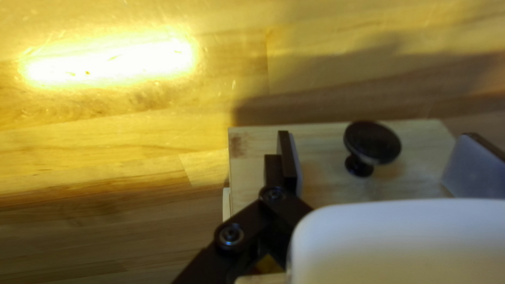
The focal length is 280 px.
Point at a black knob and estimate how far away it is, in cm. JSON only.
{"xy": [372, 143], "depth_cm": 14.9}
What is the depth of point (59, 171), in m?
0.216
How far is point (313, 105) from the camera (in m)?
0.194
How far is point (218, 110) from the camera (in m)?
0.188
